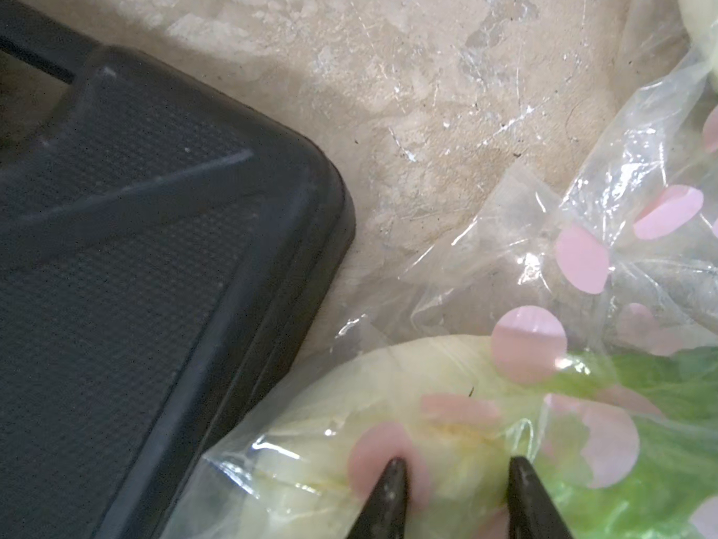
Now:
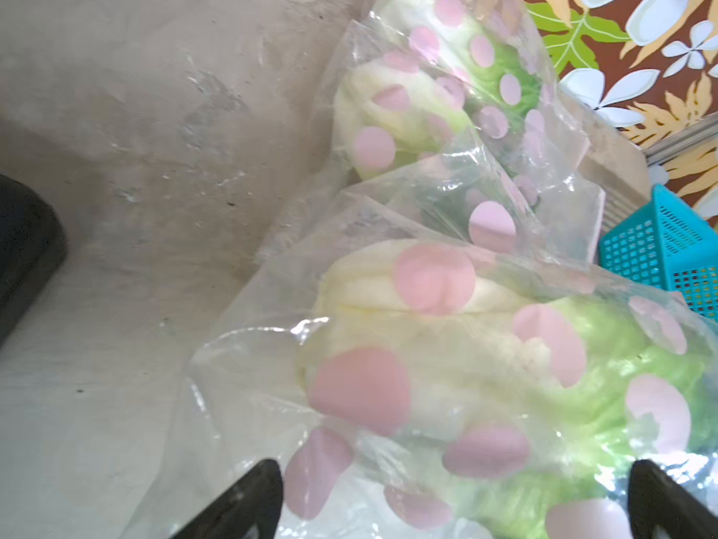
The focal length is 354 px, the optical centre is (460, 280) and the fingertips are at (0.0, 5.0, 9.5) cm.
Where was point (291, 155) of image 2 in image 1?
[593, 72]
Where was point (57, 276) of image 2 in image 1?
[347, 257]
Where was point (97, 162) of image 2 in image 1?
[381, 114]
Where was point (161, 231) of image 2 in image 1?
[441, 198]
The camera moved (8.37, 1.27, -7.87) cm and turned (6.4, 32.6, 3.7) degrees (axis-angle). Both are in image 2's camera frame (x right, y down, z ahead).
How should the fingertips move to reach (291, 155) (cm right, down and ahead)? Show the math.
Same point in image 1: (593, 72)
Lens distortion: small
Without the rotation = (593, 72) rotated by (-6.4, -32.6, -3.7) degrees = (372, 127)
Disparity in x = 372 - 291 = 81 px
Pixels from centre = 372 - 460 = -88 px
Depth = (focal length * move right - pixels from centre * move ahead) / disparity = (354 * 8.37 - (-88) * (-7.87)) / 81 = (2962.98 - 692.56) / 81 = 2270.42 / 81 = 28.0 cm
Right of the camera ~ -13.4 cm
Down from the camera ~ -9.3 cm
Offset = (right, down, depth) - fingertips = (-13.4, -9.3, 28.0) - (0.0, 5.0, 9.5) = (-13.4, -14.3, 18.5) cm
Is that point where the fingertips would close? no
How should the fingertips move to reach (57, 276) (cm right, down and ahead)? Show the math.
Same point in image 1: (347, 257)
Lens distortion: small
Without the rotation = (347, 257) rotated by (-6.4, -32.6, -3.7) degrees = (33, 316)
Disparity in y = 316 - 276 = 40 px
Pixels from centre = 316 - 280 = 36 px
Depth = (focal length * move down - pixels from centre * move ahead) / disparity = (354 * 1.27 - 36 * (-7.87)) / 40 = (449.58 - (-283.32)) / 40 = 732.9 / 40 = 18.3 cm
Right of the camera = (x - centre x) * depth / focal length = (57 - 460) * 18.3 / 354 = -20.8 cm
Down from the camera = (y - centre y) * depth / focal length = (276 - 280) * 18.3 / 354 = -0.2 cm
Offset = (right, down, depth) - fingertips = (-20.8, -0.2, 18.3) - (0.0, 5.0, 9.5) = (-20.8, -5.2, 8.8) cm
Is that point where the fingertips would close? no
